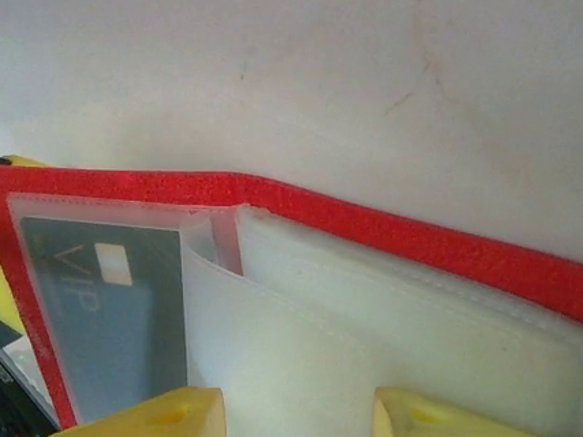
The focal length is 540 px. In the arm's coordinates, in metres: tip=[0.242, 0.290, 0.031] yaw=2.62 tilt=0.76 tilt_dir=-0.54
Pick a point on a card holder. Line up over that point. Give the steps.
Card holder: at (402, 230)
Where the gripper would land: (346, 374)
Error right in the image ≈ 0.006 m
Error up in the image ≈ 0.031 m
Image right, in the arm's axes = (cos(yaw), sin(yaw)) = (cos(2.62), sin(2.62)) = (-0.867, 0.498)
Image up, in the arm's axes = (-sin(yaw), cos(yaw)) = (-0.498, -0.867)
Move = error right × image right + error up × image up = 0.006 × (-0.867, 0.498) + 0.031 × (-0.498, -0.867) = (-0.021, -0.024) m
Goal = tip + move = (0.242, 0.290) + (-0.021, -0.024) = (0.221, 0.266) m
Distance to move = √((-0.021)² + (-0.024)²) = 0.032 m
Lined up to begin with (within 0.02 m)? 0.032 ≥ 0.02, so no
